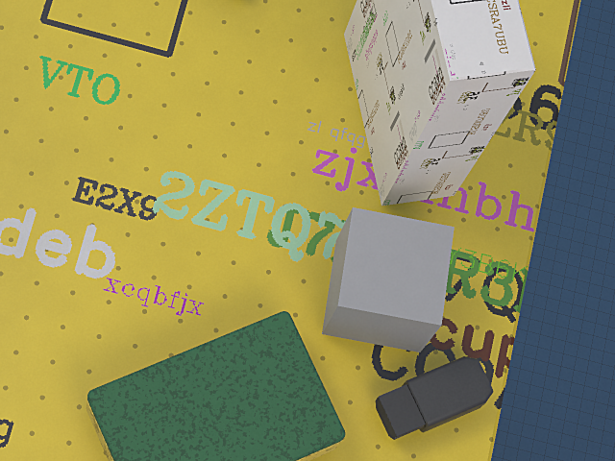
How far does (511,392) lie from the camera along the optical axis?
1.72m

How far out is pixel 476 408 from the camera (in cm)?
85.6

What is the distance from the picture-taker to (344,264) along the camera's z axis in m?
0.83

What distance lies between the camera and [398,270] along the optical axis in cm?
83.0

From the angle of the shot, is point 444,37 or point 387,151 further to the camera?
point 387,151

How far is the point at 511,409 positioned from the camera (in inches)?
67.59

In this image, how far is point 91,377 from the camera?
2.764ft

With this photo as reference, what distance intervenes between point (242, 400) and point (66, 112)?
174 mm

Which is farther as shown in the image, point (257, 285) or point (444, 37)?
point (257, 285)

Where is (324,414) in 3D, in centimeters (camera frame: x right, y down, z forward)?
(0.8, 8.5, 82.5)

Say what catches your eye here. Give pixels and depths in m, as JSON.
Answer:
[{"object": "cube", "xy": [388, 280], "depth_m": 0.827}, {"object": "box", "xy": [434, 86], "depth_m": 0.768}]

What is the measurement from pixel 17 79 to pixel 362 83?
17.1cm

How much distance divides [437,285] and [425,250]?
0.059 ft

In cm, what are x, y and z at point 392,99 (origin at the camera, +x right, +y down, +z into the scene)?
(4.0, -6.2, 84.1)

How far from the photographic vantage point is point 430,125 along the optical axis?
0.79 m

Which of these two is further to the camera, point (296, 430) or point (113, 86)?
point (113, 86)

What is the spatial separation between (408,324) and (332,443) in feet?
0.21

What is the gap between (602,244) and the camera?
178.6cm
